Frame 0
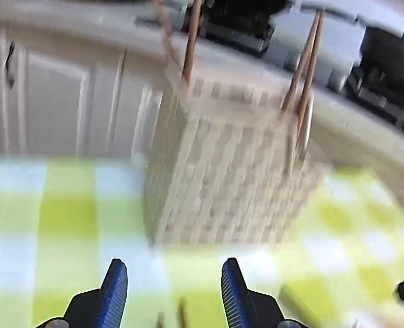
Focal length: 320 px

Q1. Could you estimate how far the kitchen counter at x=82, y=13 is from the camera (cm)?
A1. Looks like 63.3 centimetres.

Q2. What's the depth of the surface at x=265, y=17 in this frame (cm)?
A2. Roughly 72.1 centimetres from the viewpoint.

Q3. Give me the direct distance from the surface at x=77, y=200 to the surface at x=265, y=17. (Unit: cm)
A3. I'd say 65.3 centimetres.

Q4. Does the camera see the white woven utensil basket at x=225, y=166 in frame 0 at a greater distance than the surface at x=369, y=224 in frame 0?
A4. no

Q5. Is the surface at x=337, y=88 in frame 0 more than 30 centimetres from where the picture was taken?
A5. yes

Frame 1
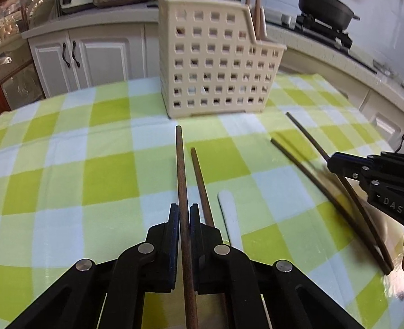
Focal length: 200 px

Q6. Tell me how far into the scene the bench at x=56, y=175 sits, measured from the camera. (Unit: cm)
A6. Estimated at 16.9 centimetres.

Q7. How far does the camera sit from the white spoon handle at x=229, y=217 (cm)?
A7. Depth: 16.6 centimetres.

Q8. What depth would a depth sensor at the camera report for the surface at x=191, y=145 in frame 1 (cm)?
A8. Close to 21.8 centimetres.

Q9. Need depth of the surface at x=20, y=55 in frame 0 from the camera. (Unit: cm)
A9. The depth is 69.0 centimetres.

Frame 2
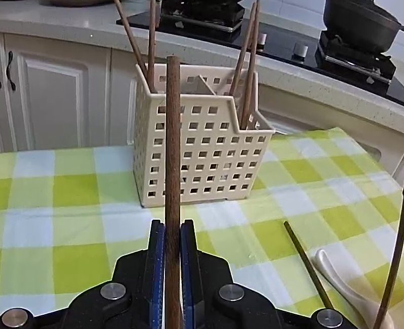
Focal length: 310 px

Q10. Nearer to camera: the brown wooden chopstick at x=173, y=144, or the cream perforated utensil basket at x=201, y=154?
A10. The brown wooden chopstick.

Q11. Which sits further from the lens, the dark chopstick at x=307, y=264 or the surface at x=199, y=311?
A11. The dark chopstick at x=307, y=264 is further.

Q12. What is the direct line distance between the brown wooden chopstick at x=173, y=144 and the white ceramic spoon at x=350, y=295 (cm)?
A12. It's about 29.7 centimetres.

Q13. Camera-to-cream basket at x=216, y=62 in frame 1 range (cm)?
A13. That's 19.6 centimetres.

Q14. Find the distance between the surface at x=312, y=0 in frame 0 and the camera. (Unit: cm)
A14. About 92.4 centimetres.

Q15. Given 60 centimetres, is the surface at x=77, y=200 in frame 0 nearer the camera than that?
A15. yes

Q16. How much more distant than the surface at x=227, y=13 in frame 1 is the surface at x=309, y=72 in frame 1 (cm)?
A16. The surface at x=309, y=72 in frame 1 is farther by 31.2 centimetres.

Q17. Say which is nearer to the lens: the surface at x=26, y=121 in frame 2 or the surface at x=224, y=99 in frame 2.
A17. That's the surface at x=224, y=99 in frame 2.

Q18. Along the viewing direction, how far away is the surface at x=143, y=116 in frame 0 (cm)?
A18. Somewhere near 67.3 centimetres.

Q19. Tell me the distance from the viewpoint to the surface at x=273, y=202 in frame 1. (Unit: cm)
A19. It's about 18.2 centimetres away.

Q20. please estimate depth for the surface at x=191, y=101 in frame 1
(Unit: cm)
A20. It's 23.2 centimetres away.

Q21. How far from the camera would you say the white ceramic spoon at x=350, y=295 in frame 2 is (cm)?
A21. Its depth is about 29.8 centimetres.

